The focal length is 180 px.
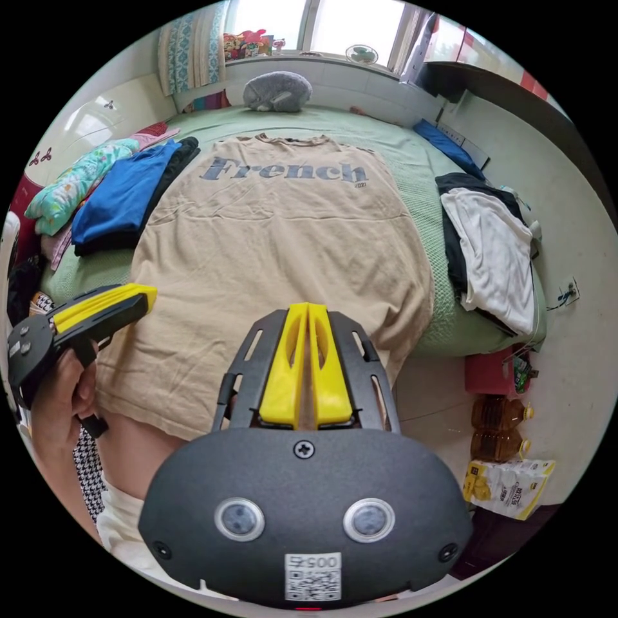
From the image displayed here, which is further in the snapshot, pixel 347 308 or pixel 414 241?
pixel 414 241

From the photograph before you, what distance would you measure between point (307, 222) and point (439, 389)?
2.729ft

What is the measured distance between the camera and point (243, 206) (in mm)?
259

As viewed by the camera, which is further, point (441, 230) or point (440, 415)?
point (440, 415)

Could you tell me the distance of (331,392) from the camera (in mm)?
67

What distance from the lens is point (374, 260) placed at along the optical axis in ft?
0.759

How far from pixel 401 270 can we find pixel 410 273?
0.015m

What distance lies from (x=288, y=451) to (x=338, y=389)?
3.2 centimetres

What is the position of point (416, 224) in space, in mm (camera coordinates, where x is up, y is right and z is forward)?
(160, 198, 274)

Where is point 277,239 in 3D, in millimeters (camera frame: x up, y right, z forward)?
(99, -44, 234)

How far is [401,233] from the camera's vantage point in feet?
0.827

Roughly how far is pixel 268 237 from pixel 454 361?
3.090ft

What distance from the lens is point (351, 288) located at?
0.713ft

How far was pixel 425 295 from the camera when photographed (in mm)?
223

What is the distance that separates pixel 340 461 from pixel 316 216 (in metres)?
0.287

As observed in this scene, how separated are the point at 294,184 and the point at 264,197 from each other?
6.8 cm

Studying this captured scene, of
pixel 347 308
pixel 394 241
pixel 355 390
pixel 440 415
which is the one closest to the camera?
pixel 355 390

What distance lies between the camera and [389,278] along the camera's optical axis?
224mm

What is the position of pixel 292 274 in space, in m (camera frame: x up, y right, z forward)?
(0.045, -0.021, 0.217)

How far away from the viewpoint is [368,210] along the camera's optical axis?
268 millimetres

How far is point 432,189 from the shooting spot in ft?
1.090

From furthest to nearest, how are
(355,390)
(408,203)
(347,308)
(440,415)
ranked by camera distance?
(440,415)
(408,203)
(347,308)
(355,390)

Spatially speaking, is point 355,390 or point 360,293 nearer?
point 355,390
